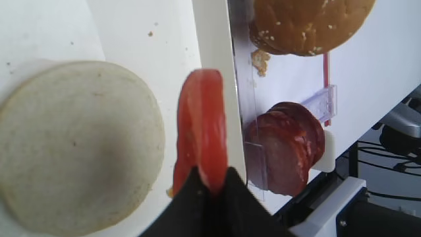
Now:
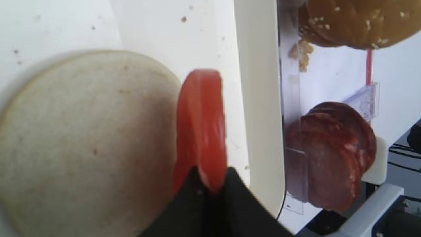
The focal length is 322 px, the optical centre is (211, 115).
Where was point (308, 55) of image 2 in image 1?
[266, 62]
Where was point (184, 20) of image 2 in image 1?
[150, 34]
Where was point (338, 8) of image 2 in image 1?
[279, 23]
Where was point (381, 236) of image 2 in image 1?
[344, 223]
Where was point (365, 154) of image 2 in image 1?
[313, 145]
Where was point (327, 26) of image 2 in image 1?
[271, 37]
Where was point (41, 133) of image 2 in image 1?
[29, 128]
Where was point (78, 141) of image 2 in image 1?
[59, 135]
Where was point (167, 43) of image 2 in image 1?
[135, 53]
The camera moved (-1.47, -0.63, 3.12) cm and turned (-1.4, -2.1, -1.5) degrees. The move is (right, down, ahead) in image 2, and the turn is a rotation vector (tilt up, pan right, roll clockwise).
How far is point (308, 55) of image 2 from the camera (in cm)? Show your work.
Match in image 1: (266, 62)
Lens distortion: small
Without the rotation = (266, 62) rotated by (1.4, 2.1, 1.5) degrees = (280, 55)
Shift in x = 280 - 308 = -28 px
Pixels from centre = 280 - 211 = 69 px
Depth = (focal length · move right - pixels from centre · move ahead) / shift = (322 · (-1.47) - 69 · 3.12) / (-28) = (-473.34 - 215.28) / (-28) = -688.62 / (-28) = 24.6 cm
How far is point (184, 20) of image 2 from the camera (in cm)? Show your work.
Match in image 1: (150, 34)
Lens distortion: small
Without the rotation = (150, 34) rotated by (1.4, 2.1, 1.5) degrees = (164, 25)
Shift in x = 164 - 184 = -20 px
Pixels from centre = 164 - 211 = -47 px
Depth = (focal length · move right - pixels from centre · move ahead) / shift = (322 · (-1.47) - (-47) · 3.12) / (-20) = (-473.34 - (-146.64)) / (-20) = -326.7 / (-20) = 16.3 cm
